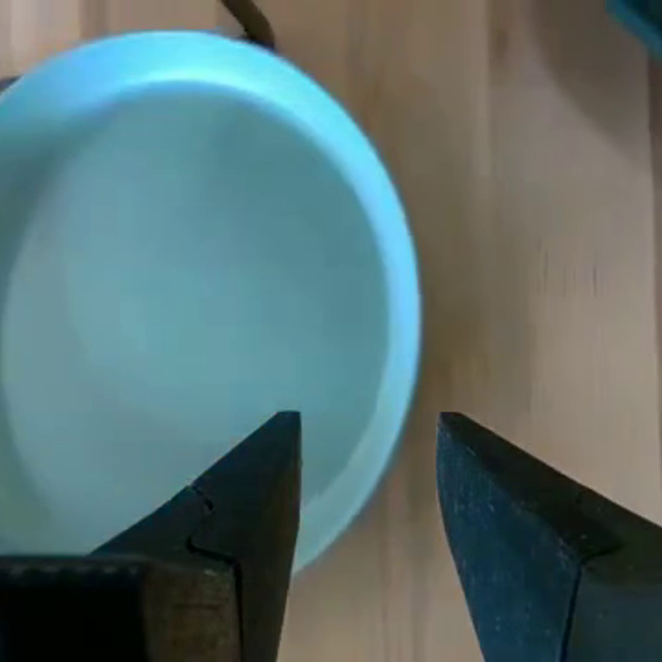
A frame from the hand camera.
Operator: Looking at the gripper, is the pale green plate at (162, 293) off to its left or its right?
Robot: left
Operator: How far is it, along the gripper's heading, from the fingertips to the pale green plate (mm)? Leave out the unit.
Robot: 106
